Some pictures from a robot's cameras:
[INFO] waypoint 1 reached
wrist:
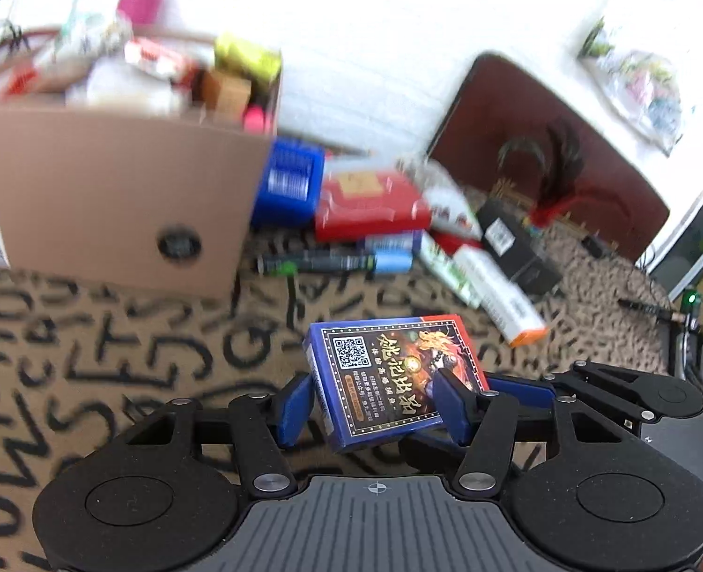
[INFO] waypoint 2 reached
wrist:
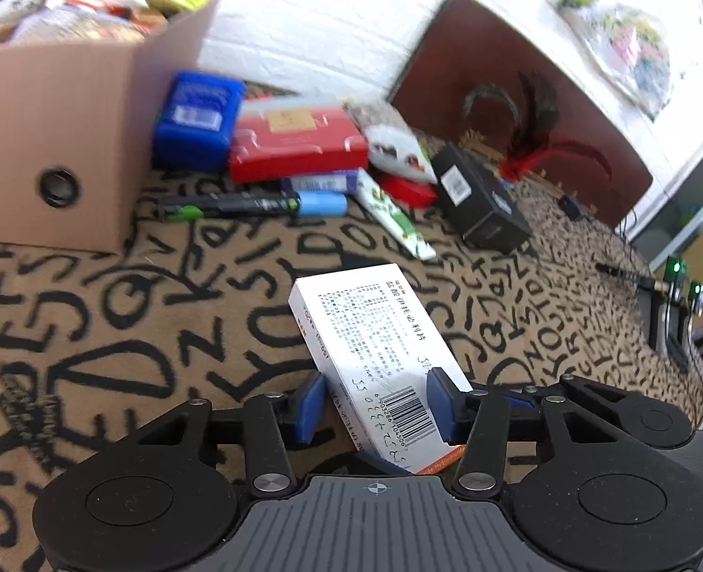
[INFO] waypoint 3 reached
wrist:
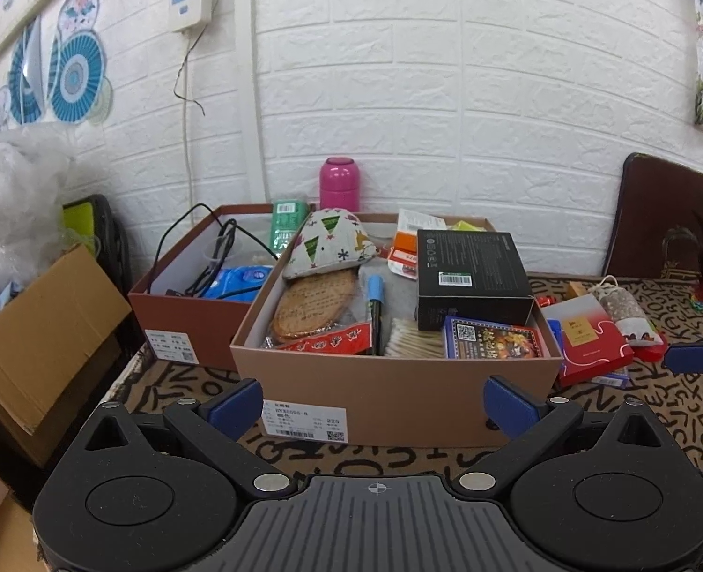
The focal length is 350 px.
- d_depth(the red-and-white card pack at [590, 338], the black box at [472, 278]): 61 mm
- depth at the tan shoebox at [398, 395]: 259 mm
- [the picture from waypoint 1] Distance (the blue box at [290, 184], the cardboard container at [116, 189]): 135 mm
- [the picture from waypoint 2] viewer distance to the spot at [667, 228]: 1662 mm
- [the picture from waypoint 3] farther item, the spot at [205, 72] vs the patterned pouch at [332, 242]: The spot at [205, 72]
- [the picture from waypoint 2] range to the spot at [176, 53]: 161 mm
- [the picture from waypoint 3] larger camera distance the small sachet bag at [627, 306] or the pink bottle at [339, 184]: The pink bottle
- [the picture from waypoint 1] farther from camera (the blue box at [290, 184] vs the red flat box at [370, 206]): The red flat box
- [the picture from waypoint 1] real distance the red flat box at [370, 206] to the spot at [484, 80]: 378 mm
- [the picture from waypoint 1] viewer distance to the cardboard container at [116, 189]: 143 mm
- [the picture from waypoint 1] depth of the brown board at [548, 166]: 500 mm
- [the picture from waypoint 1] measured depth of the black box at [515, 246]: 347 mm
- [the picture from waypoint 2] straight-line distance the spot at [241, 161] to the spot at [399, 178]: 162 mm
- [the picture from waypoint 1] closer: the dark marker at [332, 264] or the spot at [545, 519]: The spot at [545, 519]
